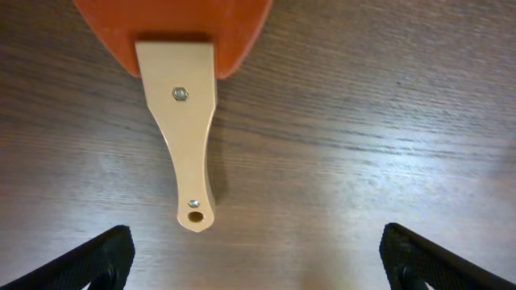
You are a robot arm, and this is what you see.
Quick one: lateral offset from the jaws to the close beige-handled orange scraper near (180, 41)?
Left 34 mm.
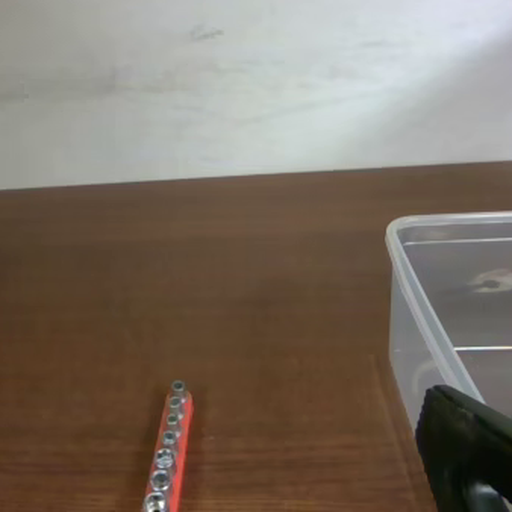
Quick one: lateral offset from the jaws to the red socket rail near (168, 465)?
Left 10 mm.
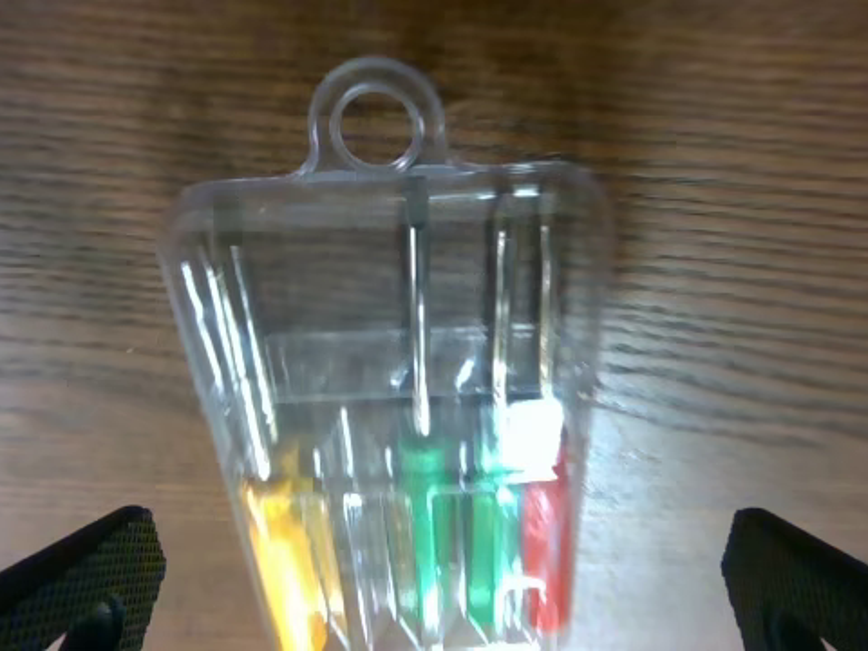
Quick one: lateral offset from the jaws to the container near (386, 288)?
Left 11 mm.
